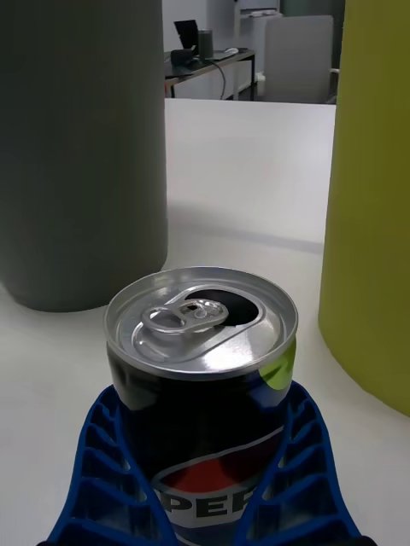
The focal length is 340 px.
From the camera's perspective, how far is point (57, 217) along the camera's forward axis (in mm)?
220

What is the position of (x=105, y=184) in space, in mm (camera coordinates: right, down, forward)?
(-64, -61, 224)

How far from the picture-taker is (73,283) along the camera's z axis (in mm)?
257

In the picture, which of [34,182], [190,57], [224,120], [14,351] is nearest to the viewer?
[34,182]

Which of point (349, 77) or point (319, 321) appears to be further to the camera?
point (319, 321)

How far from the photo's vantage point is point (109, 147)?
21.2 centimetres

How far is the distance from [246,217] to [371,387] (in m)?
0.233

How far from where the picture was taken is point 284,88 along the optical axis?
211.0cm

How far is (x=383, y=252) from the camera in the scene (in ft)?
0.489

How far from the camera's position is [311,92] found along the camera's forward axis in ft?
6.847

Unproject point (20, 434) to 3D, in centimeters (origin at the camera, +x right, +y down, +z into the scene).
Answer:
(-10.4, 9.1, 18.9)

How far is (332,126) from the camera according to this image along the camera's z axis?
0.644 m

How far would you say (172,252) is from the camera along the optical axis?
0.336 metres

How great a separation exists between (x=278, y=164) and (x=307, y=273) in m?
0.269

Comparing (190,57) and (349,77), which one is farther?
(190,57)

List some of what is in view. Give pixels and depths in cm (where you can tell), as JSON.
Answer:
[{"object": "can", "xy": [202, 384]}, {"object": "gray bin wall", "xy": [81, 153], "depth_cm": 20.3}, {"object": "green bin wall", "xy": [371, 205], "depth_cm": 14.6}]

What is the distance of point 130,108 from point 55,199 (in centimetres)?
7.5

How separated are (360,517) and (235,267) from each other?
0.202 metres
